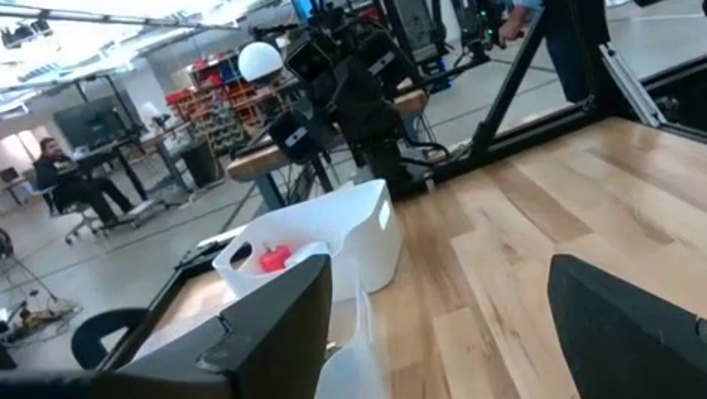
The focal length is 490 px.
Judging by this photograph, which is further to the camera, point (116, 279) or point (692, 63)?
point (116, 279)

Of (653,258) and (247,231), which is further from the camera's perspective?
(247,231)

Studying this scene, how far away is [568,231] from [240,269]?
390 mm

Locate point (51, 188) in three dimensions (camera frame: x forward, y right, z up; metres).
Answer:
(4.664, -2.700, 0.102)

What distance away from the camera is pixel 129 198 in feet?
16.267

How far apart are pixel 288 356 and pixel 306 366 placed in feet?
0.039

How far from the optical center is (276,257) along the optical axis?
0.643 meters

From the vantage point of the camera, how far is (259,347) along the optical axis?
6.7 centimetres

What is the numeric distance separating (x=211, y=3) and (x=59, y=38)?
53.20 inches

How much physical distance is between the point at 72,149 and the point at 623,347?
5324 millimetres

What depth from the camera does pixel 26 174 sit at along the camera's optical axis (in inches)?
185.64

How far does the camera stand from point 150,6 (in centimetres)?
455.0

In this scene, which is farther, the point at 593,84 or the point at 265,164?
the point at 265,164

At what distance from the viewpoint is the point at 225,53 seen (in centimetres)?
468.7

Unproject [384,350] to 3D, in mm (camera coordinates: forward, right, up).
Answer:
(429, 28, -133)

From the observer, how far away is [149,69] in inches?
184.26

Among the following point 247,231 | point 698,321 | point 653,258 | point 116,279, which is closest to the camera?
point 698,321

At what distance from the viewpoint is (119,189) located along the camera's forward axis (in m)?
4.808

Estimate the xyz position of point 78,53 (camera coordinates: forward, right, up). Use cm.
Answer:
(460.1, -244.4, 131.1)

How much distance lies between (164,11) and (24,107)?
5.002 ft

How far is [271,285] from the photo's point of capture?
8.9 cm

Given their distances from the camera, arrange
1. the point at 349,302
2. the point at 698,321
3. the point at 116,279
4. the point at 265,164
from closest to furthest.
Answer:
the point at 698,321 < the point at 349,302 < the point at 265,164 < the point at 116,279

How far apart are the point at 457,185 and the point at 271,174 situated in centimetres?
135.4
